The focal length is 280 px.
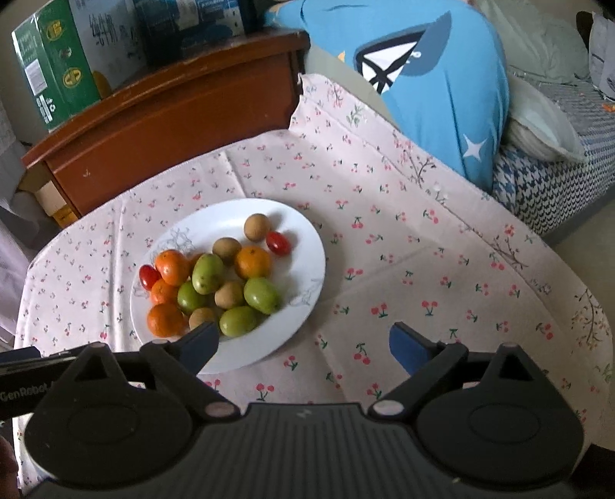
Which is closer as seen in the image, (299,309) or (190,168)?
(299,309)

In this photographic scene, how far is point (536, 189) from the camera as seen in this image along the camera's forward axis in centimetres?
28.9

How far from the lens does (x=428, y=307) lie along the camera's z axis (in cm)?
22.1

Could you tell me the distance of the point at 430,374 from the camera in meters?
0.067

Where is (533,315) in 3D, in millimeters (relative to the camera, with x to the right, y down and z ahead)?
(196, 49, 182)

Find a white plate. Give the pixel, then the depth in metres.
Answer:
[308,246], 0.268 metres

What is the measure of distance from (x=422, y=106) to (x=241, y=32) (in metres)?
0.449

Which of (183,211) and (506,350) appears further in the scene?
(183,211)

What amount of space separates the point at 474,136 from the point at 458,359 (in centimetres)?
19.3

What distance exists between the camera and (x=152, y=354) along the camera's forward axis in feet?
0.249

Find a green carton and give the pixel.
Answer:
(54, 73)

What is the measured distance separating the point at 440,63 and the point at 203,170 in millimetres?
349

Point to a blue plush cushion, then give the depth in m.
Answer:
(434, 85), 0.177 m

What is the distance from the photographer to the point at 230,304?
0.228m

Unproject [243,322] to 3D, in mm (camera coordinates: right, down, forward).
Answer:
(-47, 51, 218)

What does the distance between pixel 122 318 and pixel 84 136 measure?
28.5 cm

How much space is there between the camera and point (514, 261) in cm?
19.8

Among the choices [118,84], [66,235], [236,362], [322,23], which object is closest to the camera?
[236,362]

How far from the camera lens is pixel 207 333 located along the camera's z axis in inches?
4.56

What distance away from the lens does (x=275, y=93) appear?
0.392 meters
